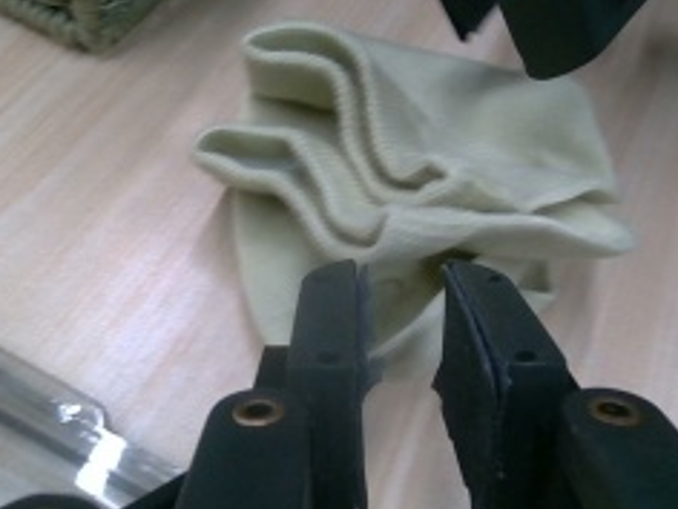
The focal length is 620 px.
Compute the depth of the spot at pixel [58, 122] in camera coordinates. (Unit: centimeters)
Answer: 15.6 centimeters from the camera.
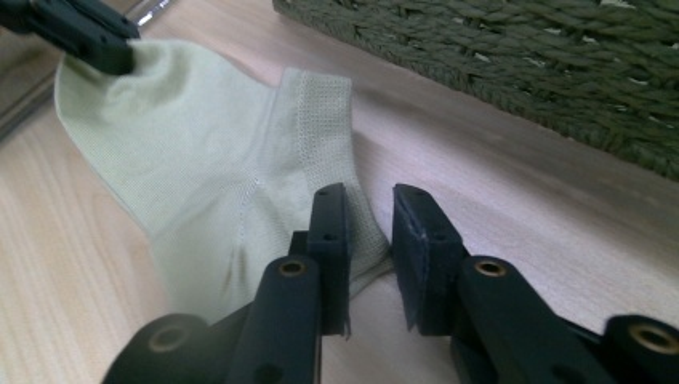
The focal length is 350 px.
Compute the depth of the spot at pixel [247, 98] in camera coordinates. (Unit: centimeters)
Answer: 16.0 centimeters from the camera.
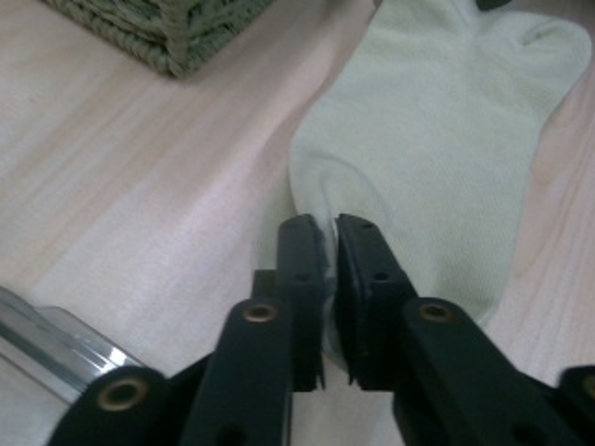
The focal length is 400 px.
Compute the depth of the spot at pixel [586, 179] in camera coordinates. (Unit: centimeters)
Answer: 16.3 centimeters from the camera.
